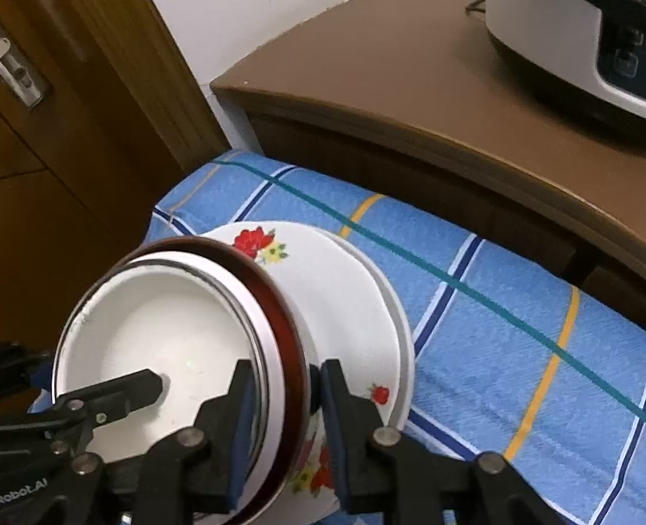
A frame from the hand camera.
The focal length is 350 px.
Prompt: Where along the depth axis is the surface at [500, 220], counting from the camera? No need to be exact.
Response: about 23 cm

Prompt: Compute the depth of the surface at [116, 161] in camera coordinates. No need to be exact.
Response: about 46 cm

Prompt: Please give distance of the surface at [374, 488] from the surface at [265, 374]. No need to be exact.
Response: about 5 cm

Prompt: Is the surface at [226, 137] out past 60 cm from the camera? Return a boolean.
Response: false

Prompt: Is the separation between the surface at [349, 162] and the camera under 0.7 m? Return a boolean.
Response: true

